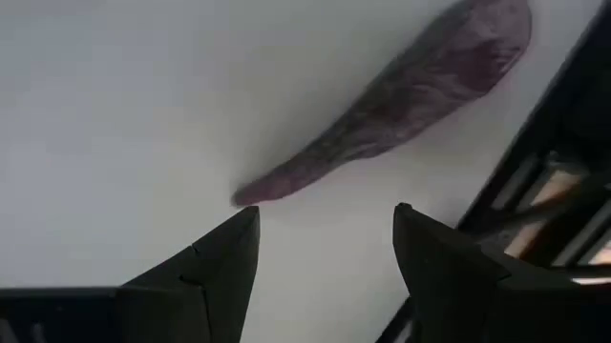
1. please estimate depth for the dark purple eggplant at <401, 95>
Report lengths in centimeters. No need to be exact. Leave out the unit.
15
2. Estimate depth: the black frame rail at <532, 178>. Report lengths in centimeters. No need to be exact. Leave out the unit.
16
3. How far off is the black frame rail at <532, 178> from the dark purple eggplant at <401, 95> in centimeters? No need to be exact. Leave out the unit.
8
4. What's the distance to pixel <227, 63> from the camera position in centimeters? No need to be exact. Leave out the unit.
16
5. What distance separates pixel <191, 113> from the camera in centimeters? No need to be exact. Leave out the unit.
17
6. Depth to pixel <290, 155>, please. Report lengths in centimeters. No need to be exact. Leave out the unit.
18
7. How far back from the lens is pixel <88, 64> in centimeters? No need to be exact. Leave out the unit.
17
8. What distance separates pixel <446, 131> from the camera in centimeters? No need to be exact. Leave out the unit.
16
